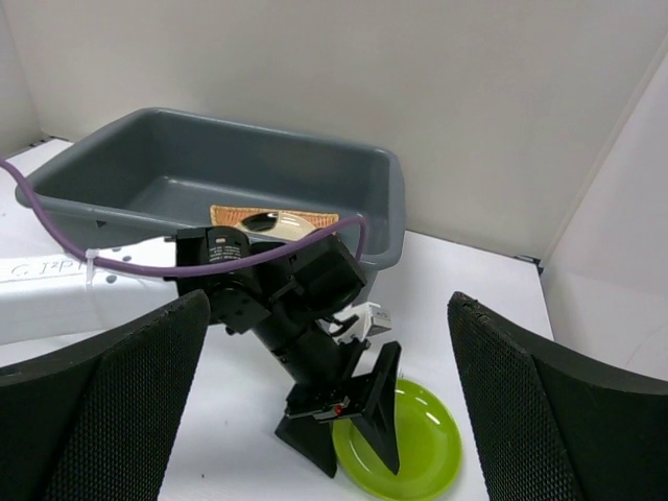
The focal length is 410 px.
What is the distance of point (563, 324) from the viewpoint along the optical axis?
682mm

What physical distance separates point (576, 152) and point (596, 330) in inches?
11.84

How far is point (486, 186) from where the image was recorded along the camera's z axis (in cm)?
76.3

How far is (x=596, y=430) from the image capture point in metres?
0.061

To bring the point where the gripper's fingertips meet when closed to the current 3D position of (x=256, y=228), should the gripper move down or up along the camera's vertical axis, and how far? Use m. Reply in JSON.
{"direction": "up", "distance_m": 0.054}

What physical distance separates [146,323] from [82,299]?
0.229 metres

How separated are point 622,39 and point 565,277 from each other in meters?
0.378

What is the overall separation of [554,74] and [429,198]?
295 mm

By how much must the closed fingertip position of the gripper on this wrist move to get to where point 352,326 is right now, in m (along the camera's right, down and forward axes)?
(0.015, 0.066, 0.295)

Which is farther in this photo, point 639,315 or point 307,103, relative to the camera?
point 307,103

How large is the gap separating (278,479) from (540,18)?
69.9 cm

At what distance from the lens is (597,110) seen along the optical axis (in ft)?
2.106

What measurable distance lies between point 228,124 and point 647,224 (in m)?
0.687

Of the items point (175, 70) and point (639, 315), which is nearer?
point (639, 315)

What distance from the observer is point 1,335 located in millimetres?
292

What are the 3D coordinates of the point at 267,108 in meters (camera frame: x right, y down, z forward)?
(-0.145, -0.268, 0.785)

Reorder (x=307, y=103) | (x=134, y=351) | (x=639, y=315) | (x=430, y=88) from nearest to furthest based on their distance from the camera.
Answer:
(x=134, y=351)
(x=639, y=315)
(x=430, y=88)
(x=307, y=103)

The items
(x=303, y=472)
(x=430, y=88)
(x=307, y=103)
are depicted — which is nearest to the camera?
(x=303, y=472)

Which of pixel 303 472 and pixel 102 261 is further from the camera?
pixel 303 472

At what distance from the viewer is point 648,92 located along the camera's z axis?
596mm

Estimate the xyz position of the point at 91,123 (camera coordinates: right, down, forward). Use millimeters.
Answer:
(-569, -280, 914)

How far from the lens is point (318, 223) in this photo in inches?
29.30

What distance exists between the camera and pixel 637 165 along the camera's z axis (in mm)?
582

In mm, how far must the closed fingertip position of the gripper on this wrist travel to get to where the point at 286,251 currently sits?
189

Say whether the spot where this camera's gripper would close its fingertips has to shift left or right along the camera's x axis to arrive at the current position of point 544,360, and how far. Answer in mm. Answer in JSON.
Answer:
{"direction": "right", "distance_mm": 47}

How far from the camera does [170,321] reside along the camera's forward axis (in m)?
0.116

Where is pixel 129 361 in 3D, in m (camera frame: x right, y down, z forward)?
(-0.050, 0.027, 0.095)
